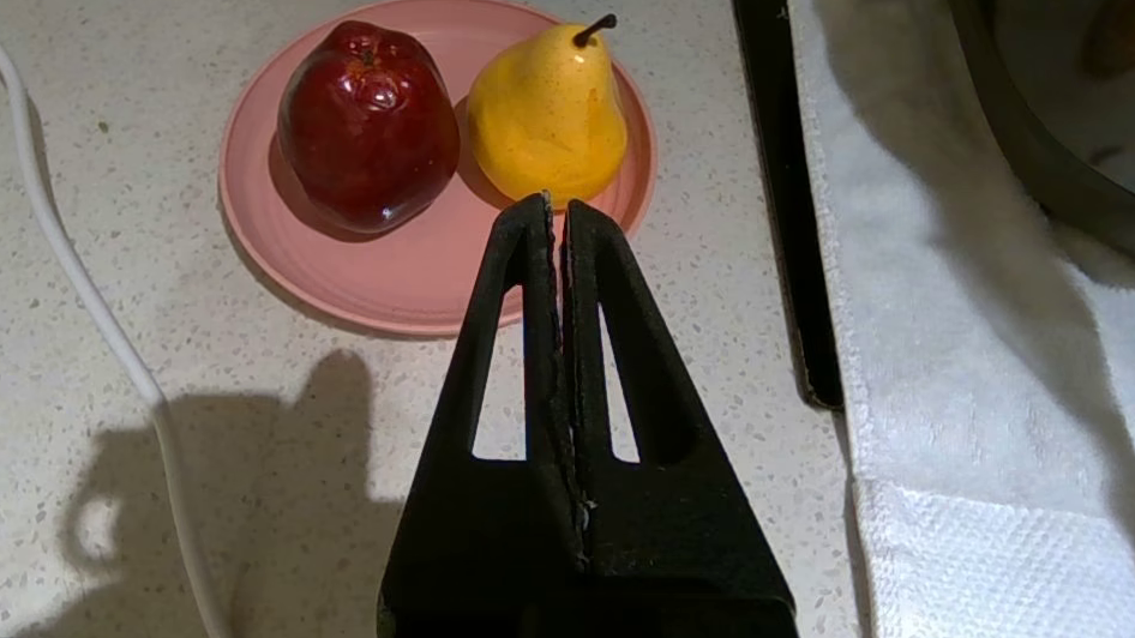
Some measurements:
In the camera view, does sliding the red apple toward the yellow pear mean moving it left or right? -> Right
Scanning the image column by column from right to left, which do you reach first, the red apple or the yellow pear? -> The yellow pear
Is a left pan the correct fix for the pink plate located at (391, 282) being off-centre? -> Yes
